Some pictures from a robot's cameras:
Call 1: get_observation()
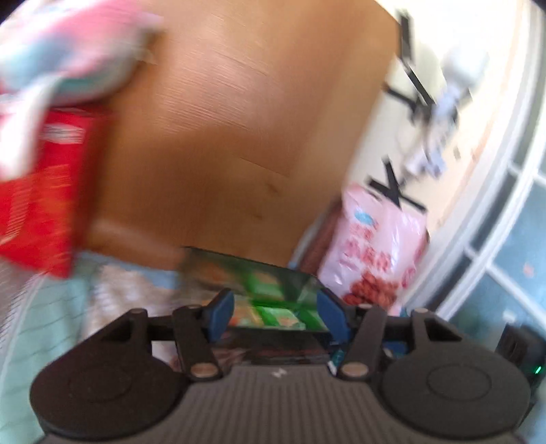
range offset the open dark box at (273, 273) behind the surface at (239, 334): 138 mm.
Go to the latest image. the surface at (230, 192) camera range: 360 mm.
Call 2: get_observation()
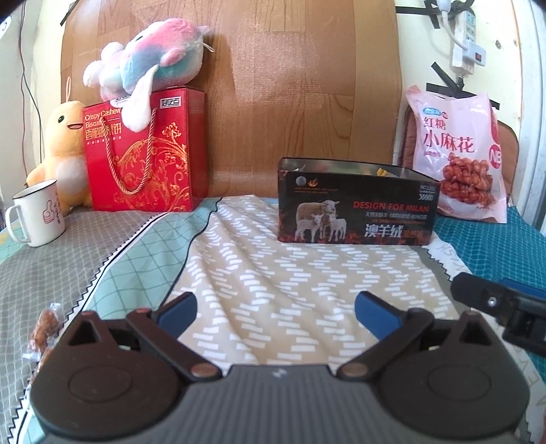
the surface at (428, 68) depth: 364 mm.
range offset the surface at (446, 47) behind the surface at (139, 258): 90 mm.
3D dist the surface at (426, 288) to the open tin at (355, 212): 116 mm.
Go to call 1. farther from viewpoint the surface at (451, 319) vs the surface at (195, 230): The surface at (451, 319).
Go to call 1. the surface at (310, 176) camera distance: 378 mm.
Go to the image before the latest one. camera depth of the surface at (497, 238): 457 mm.
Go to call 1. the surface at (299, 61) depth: 285 mm.
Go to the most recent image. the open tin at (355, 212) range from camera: 278 mm.
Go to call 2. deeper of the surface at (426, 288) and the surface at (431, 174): The surface at (431, 174).
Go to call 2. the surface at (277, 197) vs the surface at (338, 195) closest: The surface at (338, 195).
